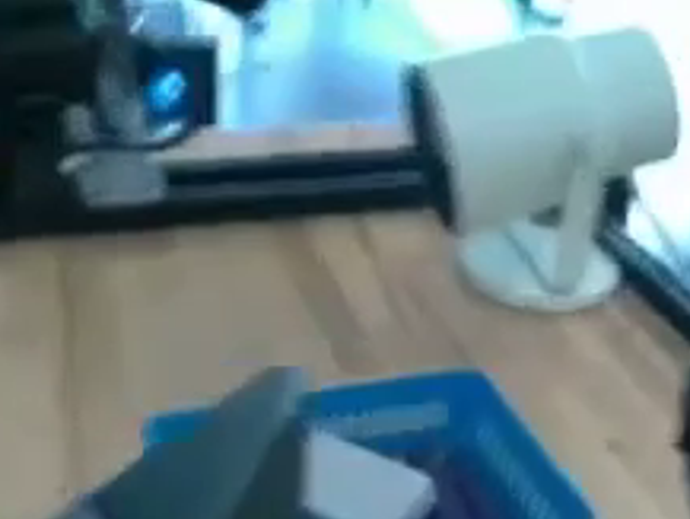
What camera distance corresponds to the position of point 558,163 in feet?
1.97

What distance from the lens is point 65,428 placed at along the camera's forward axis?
523 millimetres

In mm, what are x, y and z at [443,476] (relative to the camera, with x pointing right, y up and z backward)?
(43, -92, -441)

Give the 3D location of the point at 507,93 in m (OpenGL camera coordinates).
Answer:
(0.093, 0.094, -0.587)

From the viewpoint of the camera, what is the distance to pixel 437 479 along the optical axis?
0.44m

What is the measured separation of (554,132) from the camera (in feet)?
1.93

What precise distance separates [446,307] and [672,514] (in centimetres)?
21.0

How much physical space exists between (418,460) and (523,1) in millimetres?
4085

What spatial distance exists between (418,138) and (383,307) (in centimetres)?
10.9

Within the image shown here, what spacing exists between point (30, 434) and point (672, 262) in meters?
0.41

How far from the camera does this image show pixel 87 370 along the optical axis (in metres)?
0.57

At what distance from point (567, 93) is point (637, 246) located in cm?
14.9

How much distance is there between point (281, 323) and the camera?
61.8cm

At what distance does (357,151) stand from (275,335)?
25.8 centimetres

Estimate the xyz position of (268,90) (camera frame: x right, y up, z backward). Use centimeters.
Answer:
(-22.6, 51.3, -317.7)

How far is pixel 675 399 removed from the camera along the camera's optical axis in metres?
0.56

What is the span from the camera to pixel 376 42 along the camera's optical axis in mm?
3714

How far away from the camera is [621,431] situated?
1.748 ft
